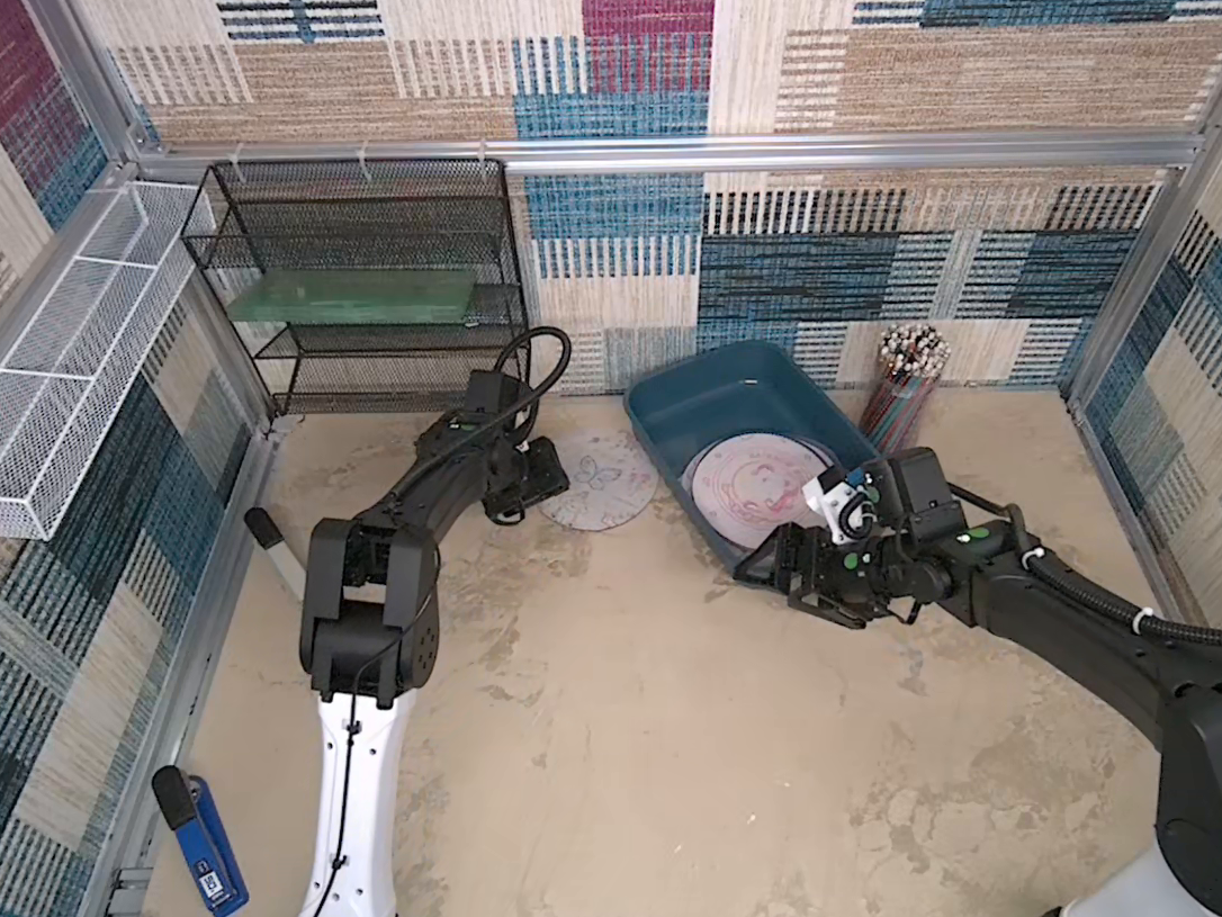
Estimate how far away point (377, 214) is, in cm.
105.0
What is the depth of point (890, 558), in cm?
74.8
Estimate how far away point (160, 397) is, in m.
1.022
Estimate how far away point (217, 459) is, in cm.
115.8
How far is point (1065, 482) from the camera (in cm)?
115.9
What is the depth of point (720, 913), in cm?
80.6
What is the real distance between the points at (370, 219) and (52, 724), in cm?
64.5
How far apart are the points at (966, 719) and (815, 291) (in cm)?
57.2
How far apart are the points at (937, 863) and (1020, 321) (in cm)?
73.2
